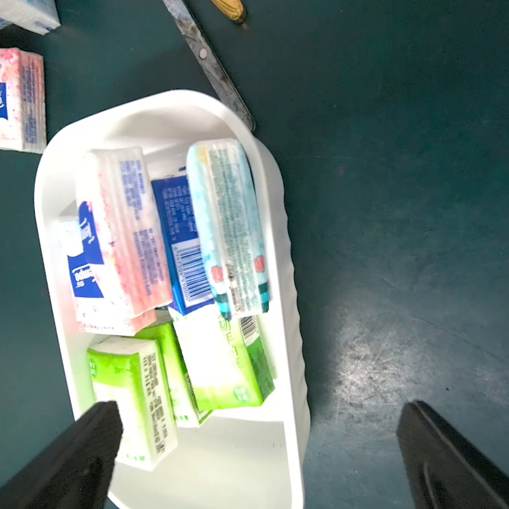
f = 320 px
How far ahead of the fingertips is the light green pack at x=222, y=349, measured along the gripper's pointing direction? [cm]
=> 9.4 centimeters
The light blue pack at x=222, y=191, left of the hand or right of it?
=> Left
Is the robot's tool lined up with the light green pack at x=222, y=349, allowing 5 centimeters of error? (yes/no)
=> No
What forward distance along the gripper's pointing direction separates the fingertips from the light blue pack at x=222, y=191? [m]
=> 0.072 meters
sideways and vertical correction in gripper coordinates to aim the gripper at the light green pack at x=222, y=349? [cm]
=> Left by 2.3 centimeters, then down by 6.0 centimeters
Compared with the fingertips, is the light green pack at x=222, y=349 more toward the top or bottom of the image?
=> Top
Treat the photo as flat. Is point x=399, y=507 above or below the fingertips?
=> Below
